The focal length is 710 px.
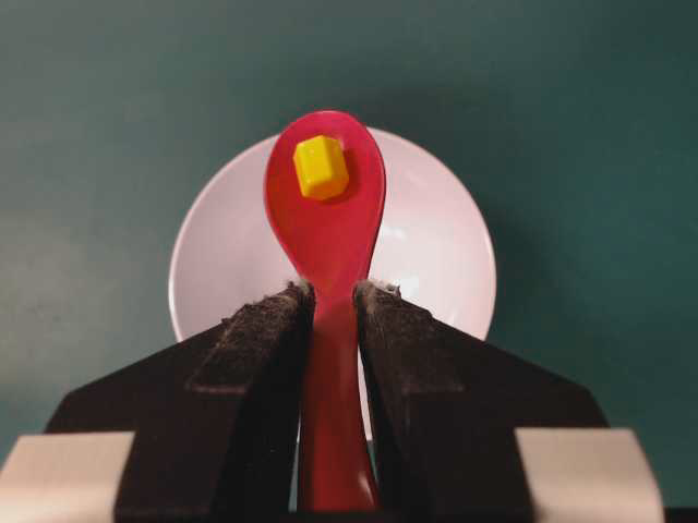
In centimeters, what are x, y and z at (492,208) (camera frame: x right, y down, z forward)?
(8.5, -3.6, 40.6)

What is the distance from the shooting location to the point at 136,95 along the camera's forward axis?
1.459ft

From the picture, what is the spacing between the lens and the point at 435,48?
43.6 centimetres

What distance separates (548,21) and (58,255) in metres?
0.328

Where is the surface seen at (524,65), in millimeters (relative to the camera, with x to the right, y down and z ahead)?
(108, -124, 428)

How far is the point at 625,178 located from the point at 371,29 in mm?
178

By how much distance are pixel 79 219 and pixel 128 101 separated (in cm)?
8.1

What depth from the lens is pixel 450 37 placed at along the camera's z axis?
1.433 feet

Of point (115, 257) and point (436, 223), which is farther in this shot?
point (115, 257)

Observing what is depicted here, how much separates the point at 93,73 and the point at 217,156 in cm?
10.3

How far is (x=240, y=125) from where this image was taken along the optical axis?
17.05 inches

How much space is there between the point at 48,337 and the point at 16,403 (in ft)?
0.132

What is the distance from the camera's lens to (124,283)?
0.413 m

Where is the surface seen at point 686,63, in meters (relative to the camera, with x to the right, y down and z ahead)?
(0.203, -0.124, 0.421)

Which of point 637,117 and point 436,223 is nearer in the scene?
point 436,223

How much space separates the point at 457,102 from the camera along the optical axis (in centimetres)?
42.5

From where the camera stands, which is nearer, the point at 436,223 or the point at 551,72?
the point at 436,223

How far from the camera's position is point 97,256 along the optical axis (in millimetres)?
419

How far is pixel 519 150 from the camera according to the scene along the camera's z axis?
41.4cm

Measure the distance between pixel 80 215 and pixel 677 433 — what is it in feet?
1.171

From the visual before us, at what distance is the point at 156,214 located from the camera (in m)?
0.423
